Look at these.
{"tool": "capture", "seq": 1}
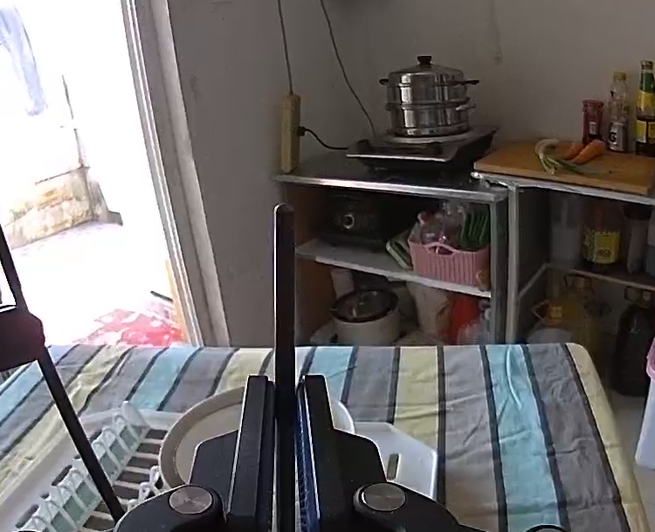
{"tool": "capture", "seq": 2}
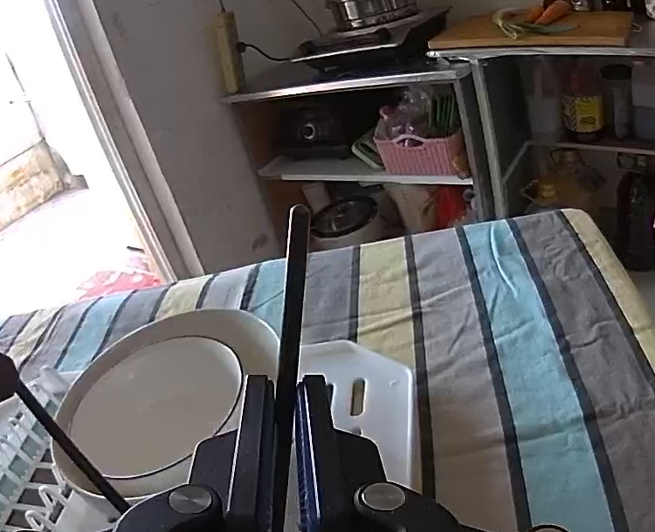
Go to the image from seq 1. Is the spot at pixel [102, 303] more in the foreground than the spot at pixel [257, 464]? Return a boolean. False
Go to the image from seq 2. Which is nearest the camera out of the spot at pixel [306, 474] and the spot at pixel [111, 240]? The spot at pixel [306, 474]
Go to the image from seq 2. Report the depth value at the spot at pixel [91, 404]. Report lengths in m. About 0.32 m
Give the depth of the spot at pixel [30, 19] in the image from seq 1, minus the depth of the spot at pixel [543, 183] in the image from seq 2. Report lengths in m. 1.21 m
